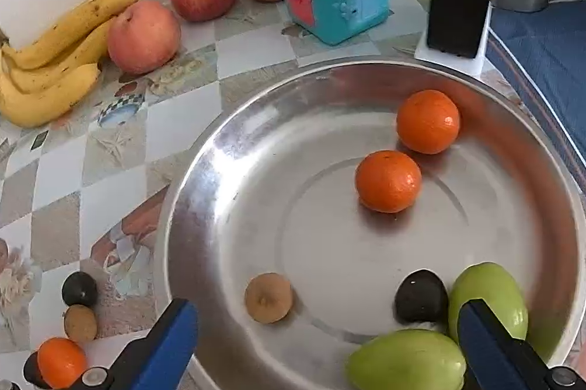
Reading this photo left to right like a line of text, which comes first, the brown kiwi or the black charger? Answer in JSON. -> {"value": "the brown kiwi"}
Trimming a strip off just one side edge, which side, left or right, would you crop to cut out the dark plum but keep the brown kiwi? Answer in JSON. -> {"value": "right"}
